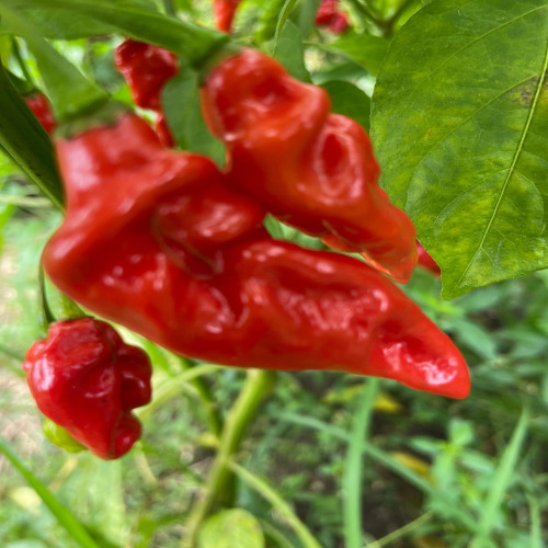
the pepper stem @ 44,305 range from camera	217mm
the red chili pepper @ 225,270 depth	156mm
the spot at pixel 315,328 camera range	158mm
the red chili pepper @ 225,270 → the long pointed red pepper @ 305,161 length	22mm
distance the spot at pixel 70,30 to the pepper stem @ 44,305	77mm
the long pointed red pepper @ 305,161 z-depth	150mm
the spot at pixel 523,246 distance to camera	173mm
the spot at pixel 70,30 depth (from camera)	159mm
